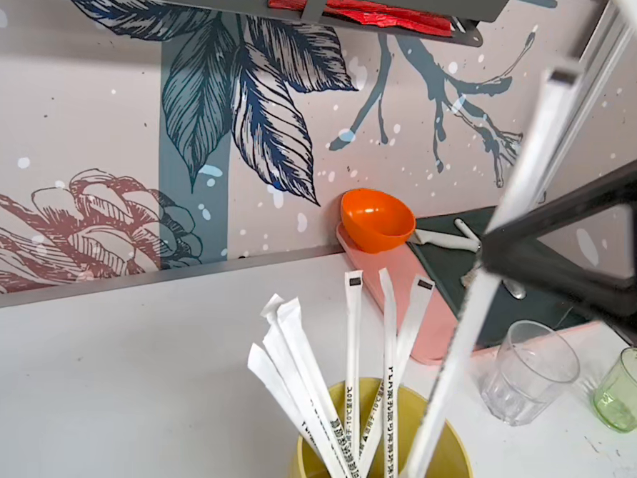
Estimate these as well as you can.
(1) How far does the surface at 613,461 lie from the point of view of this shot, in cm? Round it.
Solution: 52
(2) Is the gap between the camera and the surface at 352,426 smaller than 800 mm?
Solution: yes
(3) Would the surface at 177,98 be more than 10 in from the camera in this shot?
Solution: yes
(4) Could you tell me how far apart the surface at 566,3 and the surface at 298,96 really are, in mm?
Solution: 449
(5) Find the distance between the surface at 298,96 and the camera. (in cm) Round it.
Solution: 61
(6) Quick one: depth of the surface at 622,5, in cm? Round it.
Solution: 16
